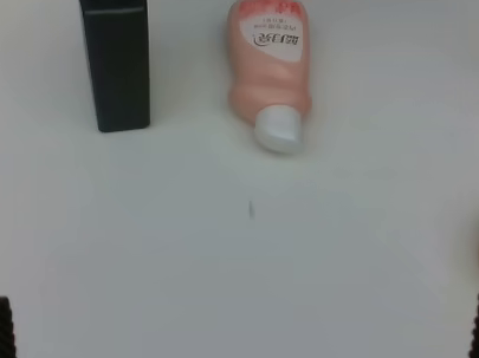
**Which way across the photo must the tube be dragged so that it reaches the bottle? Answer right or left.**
left

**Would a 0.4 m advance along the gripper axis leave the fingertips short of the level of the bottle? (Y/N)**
N.

